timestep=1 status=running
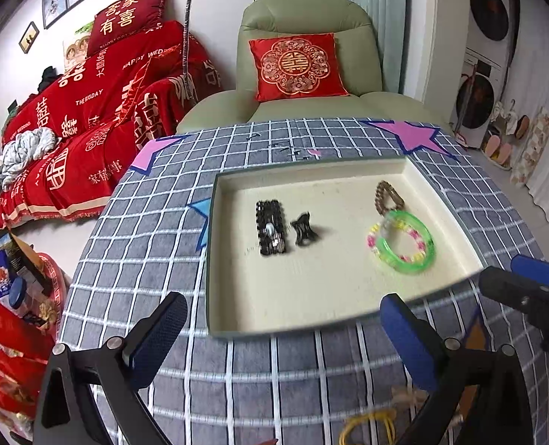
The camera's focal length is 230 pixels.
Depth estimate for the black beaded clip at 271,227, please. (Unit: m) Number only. 0.245
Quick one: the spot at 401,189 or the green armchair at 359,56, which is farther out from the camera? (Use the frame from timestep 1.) green armchair at 359,56
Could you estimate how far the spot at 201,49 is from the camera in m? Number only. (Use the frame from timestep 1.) 1.134
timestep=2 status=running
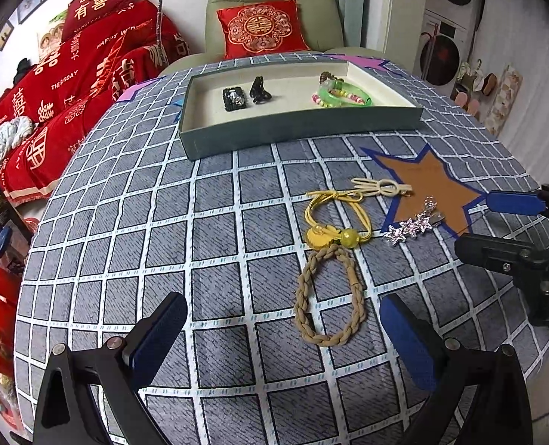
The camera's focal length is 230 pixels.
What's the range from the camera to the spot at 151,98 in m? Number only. 0.360
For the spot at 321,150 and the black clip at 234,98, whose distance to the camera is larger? black clip at 234,98
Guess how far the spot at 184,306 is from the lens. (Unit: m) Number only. 0.104
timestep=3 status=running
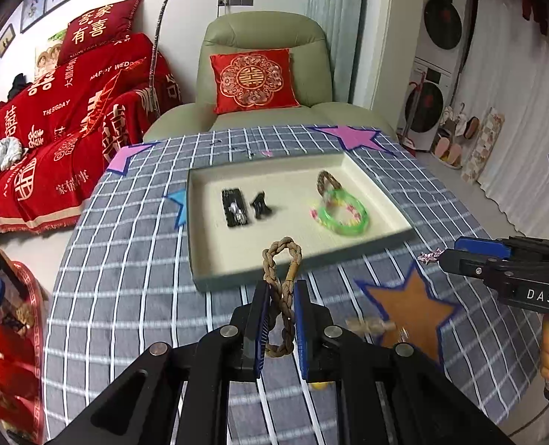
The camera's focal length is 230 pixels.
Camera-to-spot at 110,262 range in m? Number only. 0.252
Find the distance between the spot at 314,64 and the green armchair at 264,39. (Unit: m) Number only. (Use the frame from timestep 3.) 0.320
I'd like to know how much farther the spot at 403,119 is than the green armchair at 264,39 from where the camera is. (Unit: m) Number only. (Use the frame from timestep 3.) 0.386
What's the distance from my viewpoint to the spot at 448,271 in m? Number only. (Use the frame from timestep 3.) 0.140
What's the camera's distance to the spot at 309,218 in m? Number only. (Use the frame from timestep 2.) 0.161
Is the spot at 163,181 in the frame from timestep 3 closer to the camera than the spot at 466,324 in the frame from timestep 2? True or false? false
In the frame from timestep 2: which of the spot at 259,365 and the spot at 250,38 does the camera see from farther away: spot at 250,38
